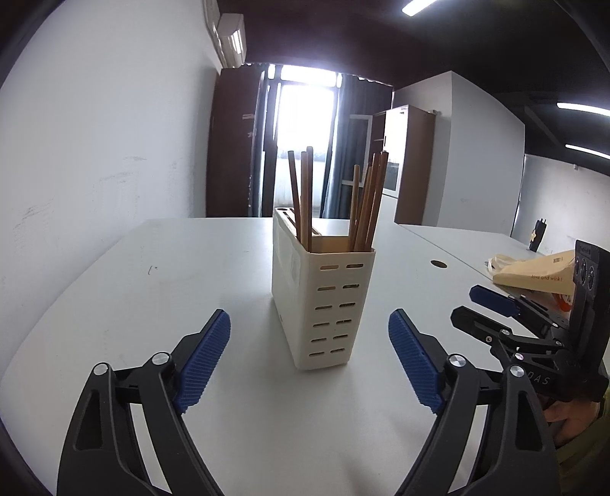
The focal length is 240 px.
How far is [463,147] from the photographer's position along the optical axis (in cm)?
176.2

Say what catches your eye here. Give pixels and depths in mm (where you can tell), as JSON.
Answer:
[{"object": "tan paper bag", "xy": [534, 273]}, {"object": "white table", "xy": [134, 305], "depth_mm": 351}, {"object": "cream slotted utensil holder", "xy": [324, 301], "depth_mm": 243}]

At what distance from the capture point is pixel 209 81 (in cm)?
143.1

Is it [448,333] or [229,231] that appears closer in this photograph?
[448,333]

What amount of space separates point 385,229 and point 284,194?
217.9 cm

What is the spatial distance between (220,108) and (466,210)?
102.42 inches

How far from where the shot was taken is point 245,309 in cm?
40.5

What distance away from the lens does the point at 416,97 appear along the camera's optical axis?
2.10m

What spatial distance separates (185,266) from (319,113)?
2.82 metres

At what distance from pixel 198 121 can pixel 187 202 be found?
630 millimetres

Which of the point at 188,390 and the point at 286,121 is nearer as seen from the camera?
the point at 188,390

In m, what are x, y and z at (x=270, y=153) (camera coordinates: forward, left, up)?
(2.658, 0.476, 1.198)

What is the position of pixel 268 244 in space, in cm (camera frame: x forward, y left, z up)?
(71.8, 12.4, 2.4)

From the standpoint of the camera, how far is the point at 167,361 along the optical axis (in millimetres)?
68

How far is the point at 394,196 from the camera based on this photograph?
222.1 centimetres

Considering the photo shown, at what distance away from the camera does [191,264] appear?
543 mm

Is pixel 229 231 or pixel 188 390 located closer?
pixel 188 390

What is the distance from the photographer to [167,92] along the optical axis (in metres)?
0.80
